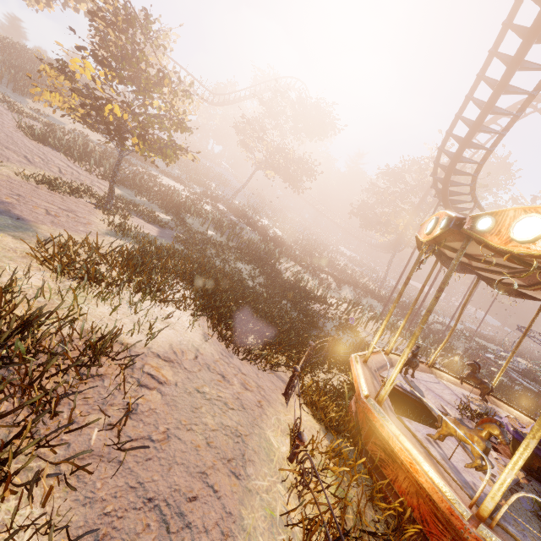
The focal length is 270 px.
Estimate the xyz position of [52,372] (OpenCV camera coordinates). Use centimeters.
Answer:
(-247, 116, 307)

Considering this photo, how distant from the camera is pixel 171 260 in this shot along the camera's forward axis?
28.0ft

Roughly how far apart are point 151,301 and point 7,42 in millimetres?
44214

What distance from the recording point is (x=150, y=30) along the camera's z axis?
1023 cm

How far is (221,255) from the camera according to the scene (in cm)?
1306

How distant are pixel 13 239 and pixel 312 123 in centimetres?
3028

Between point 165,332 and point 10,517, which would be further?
point 165,332

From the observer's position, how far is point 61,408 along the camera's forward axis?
9.12 feet

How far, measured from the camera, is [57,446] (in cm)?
246

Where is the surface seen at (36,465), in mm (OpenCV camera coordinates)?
(-1953, 1628, 2260)

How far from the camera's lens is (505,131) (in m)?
11.9

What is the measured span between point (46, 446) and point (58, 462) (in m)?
0.27

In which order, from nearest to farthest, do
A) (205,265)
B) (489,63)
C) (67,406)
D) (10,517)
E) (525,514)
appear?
1. (10,517)
2. (67,406)
3. (525,514)
4. (205,265)
5. (489,63)

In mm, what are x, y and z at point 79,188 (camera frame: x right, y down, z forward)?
(-8820, -3797, 12461)

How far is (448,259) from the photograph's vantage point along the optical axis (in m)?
8.26

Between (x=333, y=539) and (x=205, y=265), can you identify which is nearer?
(x=333, y=539)

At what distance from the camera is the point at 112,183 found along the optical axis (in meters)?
11.6

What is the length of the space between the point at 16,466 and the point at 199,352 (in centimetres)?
311

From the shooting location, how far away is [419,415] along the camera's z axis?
889 cm

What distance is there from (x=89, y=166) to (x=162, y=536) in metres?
19.0

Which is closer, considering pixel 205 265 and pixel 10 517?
pixel 10 517

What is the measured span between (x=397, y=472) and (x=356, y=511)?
0.95m

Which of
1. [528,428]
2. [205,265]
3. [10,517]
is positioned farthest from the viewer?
[205,265]
